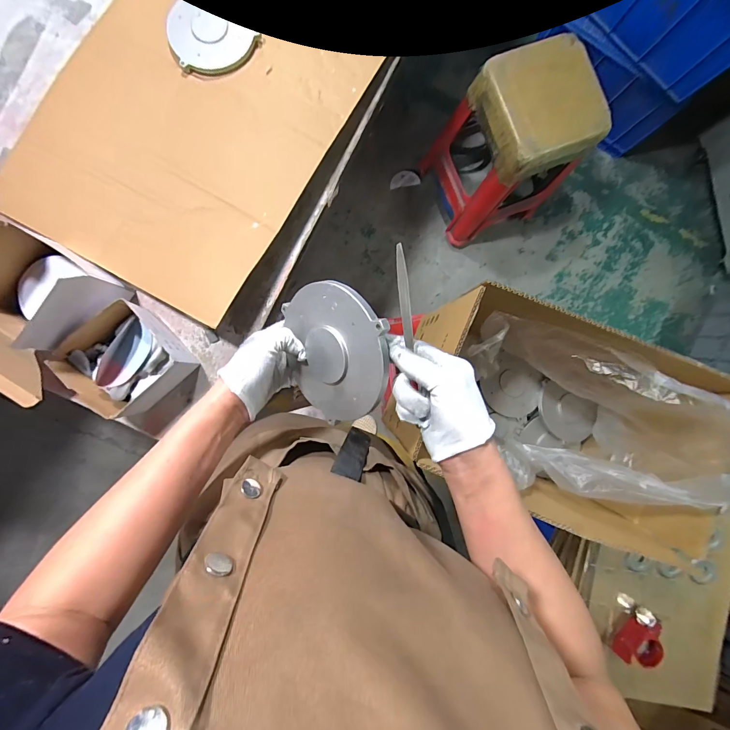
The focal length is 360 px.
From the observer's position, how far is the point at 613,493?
0.527m

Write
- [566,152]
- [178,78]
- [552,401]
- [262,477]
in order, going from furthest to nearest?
[566,152], [552,401], [178,78], [262,477]

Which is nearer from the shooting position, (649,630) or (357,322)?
(357,322)

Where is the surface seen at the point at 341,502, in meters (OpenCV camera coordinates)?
(-0.017, 0.097, 0.252)

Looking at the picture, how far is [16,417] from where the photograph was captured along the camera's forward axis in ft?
4.602

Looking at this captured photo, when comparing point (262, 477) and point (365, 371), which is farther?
point (365, 371)

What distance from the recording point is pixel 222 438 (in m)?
0.350

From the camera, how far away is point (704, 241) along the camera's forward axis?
1.842 m

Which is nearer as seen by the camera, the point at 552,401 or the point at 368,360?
the point at 368,360

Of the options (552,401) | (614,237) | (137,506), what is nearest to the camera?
(137,506)

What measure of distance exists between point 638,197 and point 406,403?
2.176 m

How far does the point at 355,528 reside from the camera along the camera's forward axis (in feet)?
0.738

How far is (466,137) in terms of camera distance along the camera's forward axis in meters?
1.410

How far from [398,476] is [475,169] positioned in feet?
5.028

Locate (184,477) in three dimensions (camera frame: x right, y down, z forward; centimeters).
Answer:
(-16.5, 10.3, 32.6)

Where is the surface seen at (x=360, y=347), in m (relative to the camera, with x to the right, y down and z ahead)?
(-0.004, -0.016, 0.335)

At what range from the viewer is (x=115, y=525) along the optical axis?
292 mm

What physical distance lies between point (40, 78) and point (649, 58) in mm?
1893

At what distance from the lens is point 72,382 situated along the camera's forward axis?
543 millimetres

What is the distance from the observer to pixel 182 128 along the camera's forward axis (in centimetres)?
62.1

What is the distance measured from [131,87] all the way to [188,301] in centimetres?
39.2

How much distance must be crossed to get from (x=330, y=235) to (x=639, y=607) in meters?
1.605

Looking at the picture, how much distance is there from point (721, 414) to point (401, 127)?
1436 millimetres
